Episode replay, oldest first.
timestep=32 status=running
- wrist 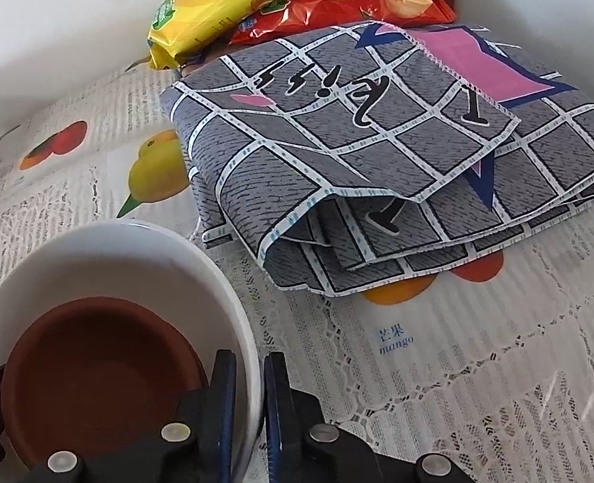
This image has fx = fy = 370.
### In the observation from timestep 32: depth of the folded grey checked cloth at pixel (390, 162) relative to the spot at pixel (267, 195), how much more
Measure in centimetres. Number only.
4.9

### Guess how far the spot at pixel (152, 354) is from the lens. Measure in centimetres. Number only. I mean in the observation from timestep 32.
11.1

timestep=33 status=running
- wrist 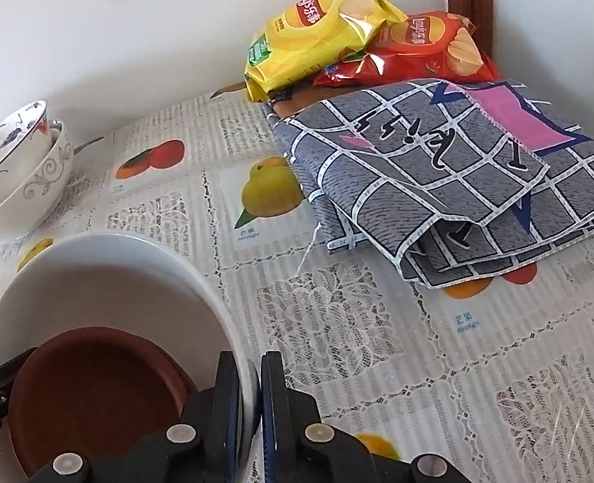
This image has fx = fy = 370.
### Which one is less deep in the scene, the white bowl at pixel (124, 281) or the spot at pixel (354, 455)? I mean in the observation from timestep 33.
spot at pixel (354, 455)

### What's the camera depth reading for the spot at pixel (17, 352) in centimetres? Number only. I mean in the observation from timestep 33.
11.7

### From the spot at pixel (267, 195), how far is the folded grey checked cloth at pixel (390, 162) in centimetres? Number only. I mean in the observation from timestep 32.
7.9

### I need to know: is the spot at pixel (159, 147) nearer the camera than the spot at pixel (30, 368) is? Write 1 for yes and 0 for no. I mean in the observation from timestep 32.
0

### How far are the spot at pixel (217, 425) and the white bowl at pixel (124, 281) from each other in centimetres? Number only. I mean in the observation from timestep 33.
7.8

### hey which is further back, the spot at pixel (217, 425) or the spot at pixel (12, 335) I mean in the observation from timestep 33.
spot at pixel (12, 335)

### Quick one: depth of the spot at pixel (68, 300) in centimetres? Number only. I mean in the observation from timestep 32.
13.0

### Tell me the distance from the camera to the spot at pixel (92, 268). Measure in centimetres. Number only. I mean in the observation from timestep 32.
12.6

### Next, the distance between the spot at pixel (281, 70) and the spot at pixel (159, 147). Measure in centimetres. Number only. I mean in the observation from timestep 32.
10.3

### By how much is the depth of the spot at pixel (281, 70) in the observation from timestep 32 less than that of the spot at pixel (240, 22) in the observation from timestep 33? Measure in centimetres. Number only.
20.3

